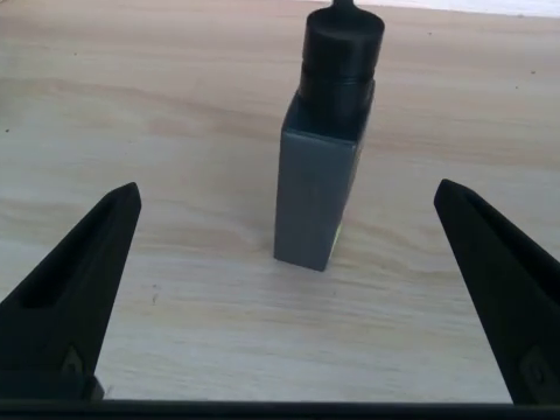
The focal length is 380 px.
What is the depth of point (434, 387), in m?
0.176
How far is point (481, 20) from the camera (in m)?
0.425
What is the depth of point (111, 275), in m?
0.095
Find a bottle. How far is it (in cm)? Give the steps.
Pixel: (324, 163)
Endpoints: (283, 123), (362, 141)
Apparent size = √((362 − 283)² + (141 − 123)²) = 81 px
Real size ≈ 3.3 cm
Distance from the camera = focal length × real size ÷ apparent size = 380 × 3.3 ÷ 81 = 15.5 cm
